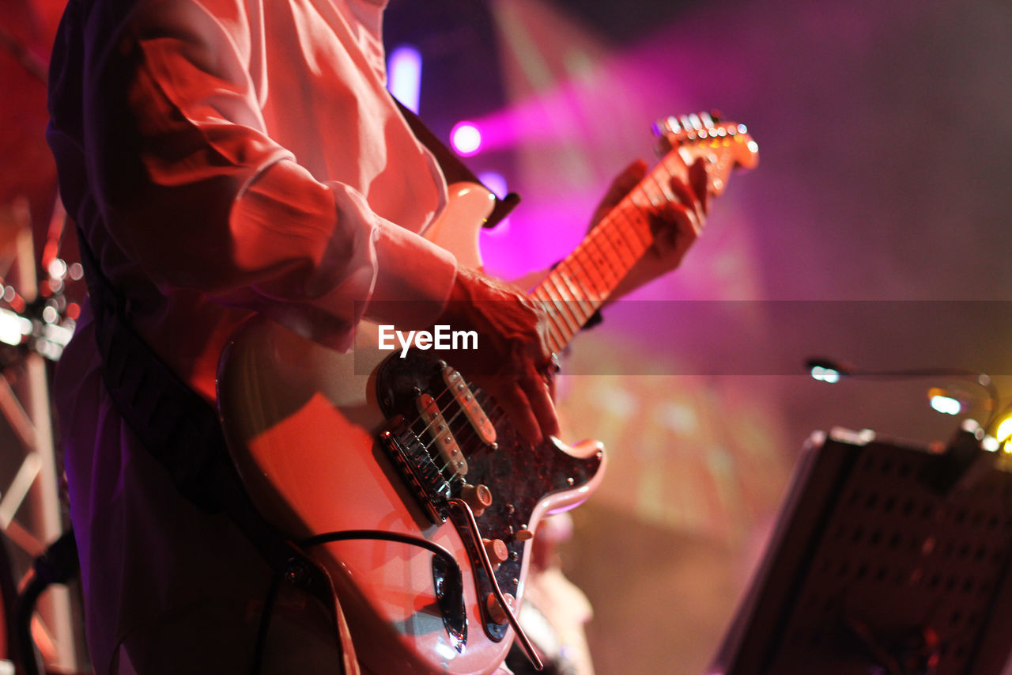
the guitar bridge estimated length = 3.8 inches
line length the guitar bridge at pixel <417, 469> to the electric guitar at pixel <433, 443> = 1.4 inches
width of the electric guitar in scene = 11.5 inches
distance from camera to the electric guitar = 30.2 inches
